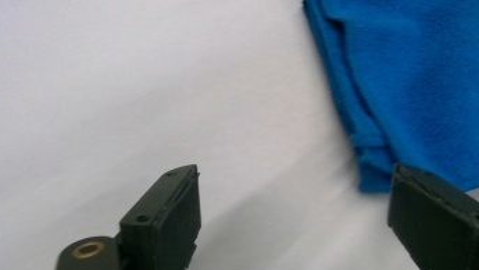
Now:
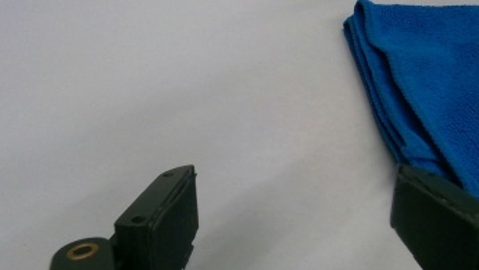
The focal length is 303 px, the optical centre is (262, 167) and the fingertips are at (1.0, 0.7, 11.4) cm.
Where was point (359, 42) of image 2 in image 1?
[316, 19]
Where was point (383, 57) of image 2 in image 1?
[342, 35]
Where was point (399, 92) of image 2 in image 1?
[351, 71]
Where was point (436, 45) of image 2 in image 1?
[400, 16]
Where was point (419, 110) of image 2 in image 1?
[368, 90]
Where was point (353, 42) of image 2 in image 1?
[311, 20]
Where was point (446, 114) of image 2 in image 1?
[404, 92]
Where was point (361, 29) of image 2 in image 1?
[317, 5]
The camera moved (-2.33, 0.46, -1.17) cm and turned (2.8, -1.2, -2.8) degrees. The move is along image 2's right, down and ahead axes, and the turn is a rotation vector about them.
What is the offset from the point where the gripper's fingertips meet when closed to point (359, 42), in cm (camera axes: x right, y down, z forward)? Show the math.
Match in image 1: (316, 19)
Lens distortion: small
Without the rotation = (316, 19) rotated by (-2.8, 1.2, 2.8) degrees = (328, 39)
Shift in x = 328 − 359 = -31 px
Pixels from centre = 328 − 262 = 66 px
Depth = (focal length × move right − pixels from centre × move ahead) ÷ shift = (303 × (-2.33) − 66 × (-1.17)) ÷ (-31) = (-705.99 − (-77.22)) ÷ (-31) = -628.77 ÷ (-31) = 20.3 cm
Right of the camera = (x − centre x) × depth ÷ focal length = (359 − 262) × 20.3 ÷ 303 = 6.5 cm
Down from the camera = (y − centre y) × depth ÷ focal length = (42 − 167) × 20.3 ÷ 303 = -8.4 cm
Offset = (right, down, depth) − fingertips = (6.5, -8.4, 20.3) − (1.0, 0.7, 11.4) = (5.5, -9.1, 8.9) cm
Between the fingers? no
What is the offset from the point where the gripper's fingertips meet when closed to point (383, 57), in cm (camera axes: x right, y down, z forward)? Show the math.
Match in image 1: (342, 35)
Lens distortion: small
Without the rotation = (342, 35) rotated by (-2.8, 1.2, 2.8) degrees = (353, 56)
Shift in x = 353 − 383 = -30 px
Pixels from centre = 353 − 262 = 91 px
Depth = (focal length × move right − pixels from centre × move ahead) ÷ shift = (303 × (-2.33) − 91 × (-1.17)) ÷ (-30) = (-705.99 − (-106.47)) ÷ (-30) = -599.52 ÷ (-30) = 20.0 cm
Right of the camera = (x − centre x) × depth ÷ focal length = (383 − 262) × 20.0 ÷ 303 = 8.0 cm
Down from the camera = (y − centre y) × depth ÷ focal length = (57 − 167) × 20.0 ÷ 303 = -7.3 cm
Offset = (right, down, depth) − fingertips = (8.0, -7.3, 20.0) − (1.0, 0.7, 11.4) = (7.0, -8.0, 8.6) cm
Between the fingers? no
